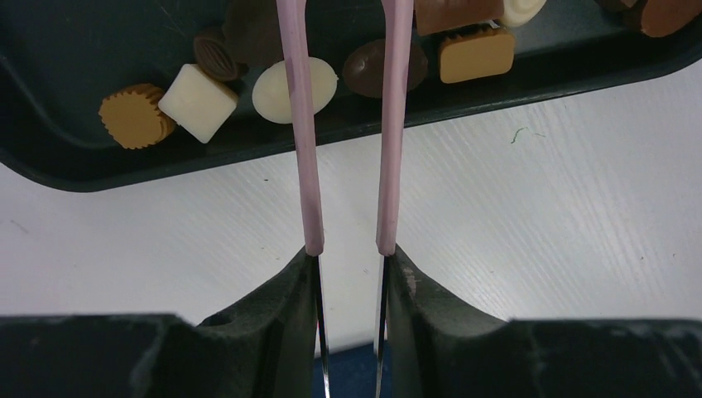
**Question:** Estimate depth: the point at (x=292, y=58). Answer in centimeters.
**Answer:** Around 9.8 cm

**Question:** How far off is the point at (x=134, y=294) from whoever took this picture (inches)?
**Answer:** Around 9.8 in

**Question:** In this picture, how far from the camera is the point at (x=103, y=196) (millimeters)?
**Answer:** Around 208 mm

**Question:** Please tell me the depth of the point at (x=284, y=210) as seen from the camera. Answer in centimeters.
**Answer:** Around 21.4 cm

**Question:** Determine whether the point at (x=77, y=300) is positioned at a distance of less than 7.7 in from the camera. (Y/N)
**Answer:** N

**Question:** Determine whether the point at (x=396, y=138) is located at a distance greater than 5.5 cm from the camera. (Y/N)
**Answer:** Y

